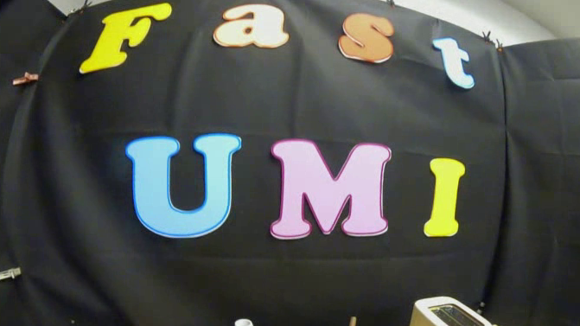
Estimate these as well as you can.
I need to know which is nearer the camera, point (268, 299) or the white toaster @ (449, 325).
The white toaster @ (449, 325).

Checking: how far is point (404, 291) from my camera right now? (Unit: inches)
~30.6 in.

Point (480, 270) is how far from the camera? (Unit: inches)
~33.6 in.

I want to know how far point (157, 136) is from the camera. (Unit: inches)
~28.0 in.

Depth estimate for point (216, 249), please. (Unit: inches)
~27.7 in.

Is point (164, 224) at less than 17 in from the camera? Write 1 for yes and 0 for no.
0

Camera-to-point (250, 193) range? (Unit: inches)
~29.2 in.

